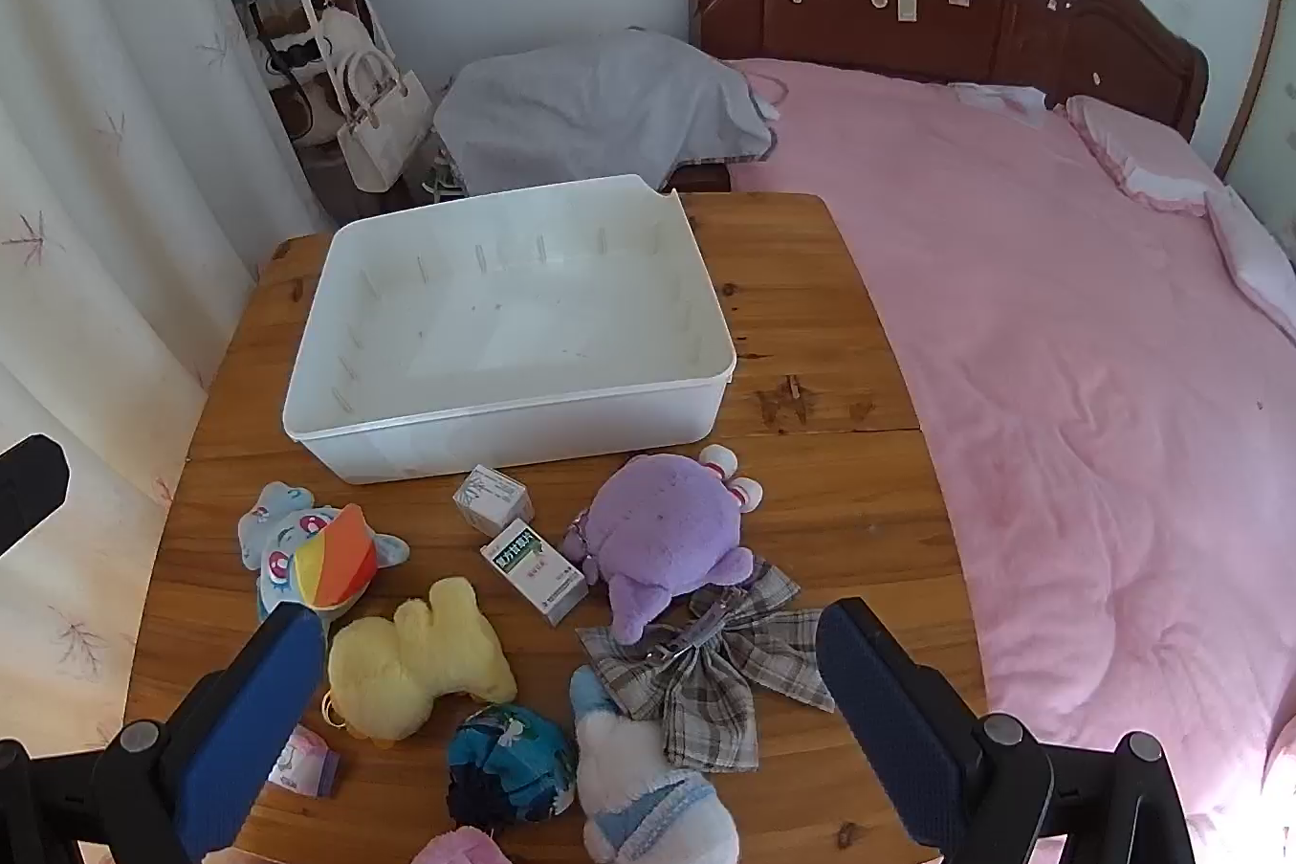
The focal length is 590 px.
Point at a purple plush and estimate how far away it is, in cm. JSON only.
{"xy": [669, 535], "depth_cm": 33.1}
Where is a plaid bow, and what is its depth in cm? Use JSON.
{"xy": [698, 669], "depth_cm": 32.4}
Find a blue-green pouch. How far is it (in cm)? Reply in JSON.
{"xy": [512, 755], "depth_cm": 29.3}
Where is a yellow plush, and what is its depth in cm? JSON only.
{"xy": [411, 659], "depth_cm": 32.3}
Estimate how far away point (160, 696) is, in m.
0.346
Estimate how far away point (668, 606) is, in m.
0.357
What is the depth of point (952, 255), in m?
0.684
